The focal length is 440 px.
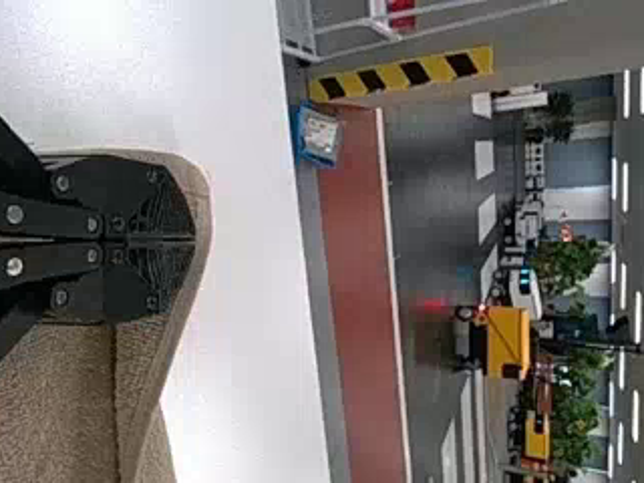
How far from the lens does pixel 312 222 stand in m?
2.020

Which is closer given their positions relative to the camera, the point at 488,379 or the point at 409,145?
the point at 409,145

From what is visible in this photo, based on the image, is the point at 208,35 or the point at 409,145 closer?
the point at 208,35

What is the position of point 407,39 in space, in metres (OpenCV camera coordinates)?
(0.329, -0.776, 1.648)

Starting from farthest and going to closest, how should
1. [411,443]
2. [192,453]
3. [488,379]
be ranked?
[488,379]
[411,443]
[192,453]

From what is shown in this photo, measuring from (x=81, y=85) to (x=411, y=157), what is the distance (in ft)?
11.023

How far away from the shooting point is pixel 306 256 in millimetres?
1965

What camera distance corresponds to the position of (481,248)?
21.304 feet

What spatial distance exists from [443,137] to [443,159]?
23.2 cm

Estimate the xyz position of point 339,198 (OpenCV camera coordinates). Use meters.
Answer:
(0.091, -0.225, 2.267)

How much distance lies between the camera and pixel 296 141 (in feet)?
5.955

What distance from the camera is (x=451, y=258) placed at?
15.305 ft

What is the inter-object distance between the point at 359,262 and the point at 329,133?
86.1 centimetres

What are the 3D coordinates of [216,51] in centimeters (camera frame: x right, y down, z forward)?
(-7.2, -13.1, 30.0)

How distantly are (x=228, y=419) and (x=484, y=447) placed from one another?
6879 mm

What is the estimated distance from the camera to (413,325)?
3398 mm

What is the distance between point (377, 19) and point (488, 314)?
3866 mm

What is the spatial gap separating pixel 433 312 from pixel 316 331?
86.76 inches

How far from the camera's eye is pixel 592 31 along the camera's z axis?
4.640 ft

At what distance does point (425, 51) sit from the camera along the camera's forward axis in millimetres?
1681

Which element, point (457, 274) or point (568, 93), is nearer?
point (457, 274)

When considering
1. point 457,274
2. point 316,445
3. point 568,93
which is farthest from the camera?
point 568,93

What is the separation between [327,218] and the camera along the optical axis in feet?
7.027
